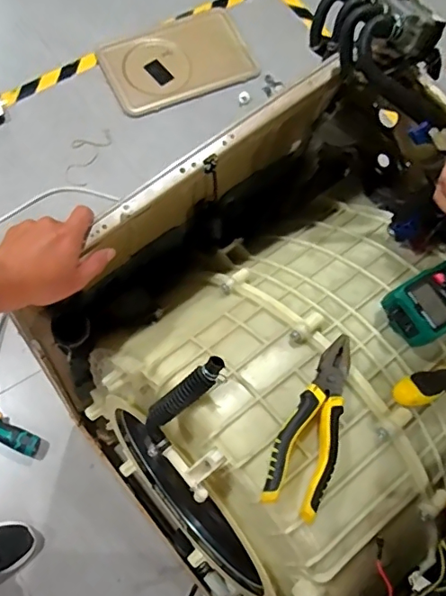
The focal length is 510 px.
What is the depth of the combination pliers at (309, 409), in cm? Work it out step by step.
Edges: (342, 334), (274, 502)
True size parallel to the image plane ≈ 18.2 cm
Size in the image = √((342 − 274)² + (502 − 334)²) = 181 px
Distance from the camera = focal length × true size / size in the image = 510 × 18.2 / 181 = 51.3 cm
